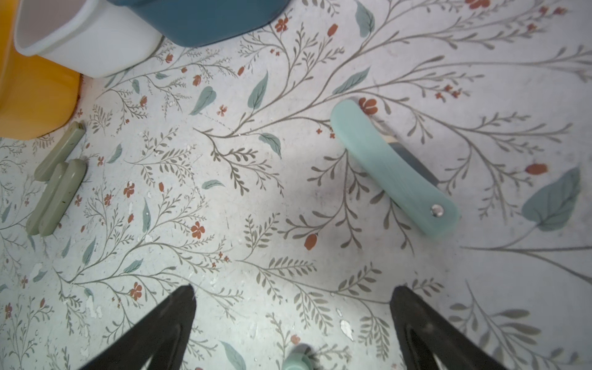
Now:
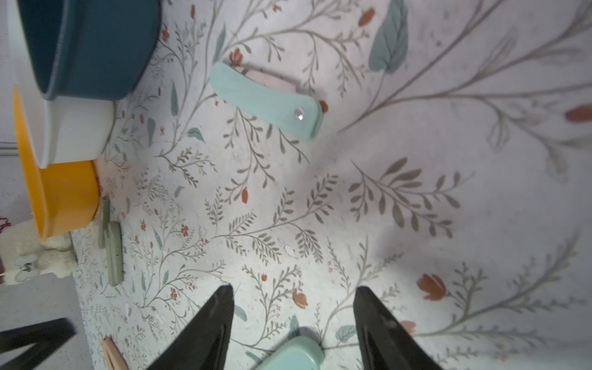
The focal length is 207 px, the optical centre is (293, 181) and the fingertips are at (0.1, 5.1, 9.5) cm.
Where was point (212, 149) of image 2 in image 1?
[289, 171]
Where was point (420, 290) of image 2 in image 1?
out of view
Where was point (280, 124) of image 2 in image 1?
[407, 205]
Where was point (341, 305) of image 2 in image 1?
out of view
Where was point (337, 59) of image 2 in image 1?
[490, 184]
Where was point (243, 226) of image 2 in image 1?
[291, 271]
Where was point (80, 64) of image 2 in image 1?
out of view
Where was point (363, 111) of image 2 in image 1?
[498, 245]
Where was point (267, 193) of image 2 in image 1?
[343, 254]
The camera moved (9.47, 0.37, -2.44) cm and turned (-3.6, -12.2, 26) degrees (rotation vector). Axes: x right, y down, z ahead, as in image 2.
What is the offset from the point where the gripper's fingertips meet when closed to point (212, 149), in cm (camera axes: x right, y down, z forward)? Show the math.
Same point in image 1: (289, 171)
Lens distortion: small
With the camera's turn undone = (289, 171) rotated by (3.6, 12.2, -26) degrees = (325, 151)
Parallax in x = 325 - 212 = 113 px
Pixels from centre = 325 - 293 = 32 px
Depth = (focal length · move right - pixels from centre · move ahead) / parallax = (207 · 9.47 - 32 · (-2.44)) / 113 = (1960.29 - (-78.08)) / 113 = 2038.37 / 113 = 18.0 cm
Right of the camera ≈ -7.0 cm
Down from the camera ≈ -2.6 cm
Offset = (right, down, depth) - fingertips = (-7.0, -2.6, 18.0) - (0.1, 5.1, 9.5) = (-7.1, -7.7, 8.5) cm
Between the fingers? no
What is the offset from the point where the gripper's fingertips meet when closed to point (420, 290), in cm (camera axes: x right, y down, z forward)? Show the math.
Same point in image 1: out of view, so can't triangulate
Depth by eye ≈ 10.3 cm
Right of the camera ≈ 6.3 cm
Down from the camera ≈ 5.1 cm
Offset = (right, down, depth) - fingertips = (6.3, 5.1, 10.3) - (0.1, 5.1, 9.5) = (6.2, 0.0, 0.8) cm
Between the fingers? no
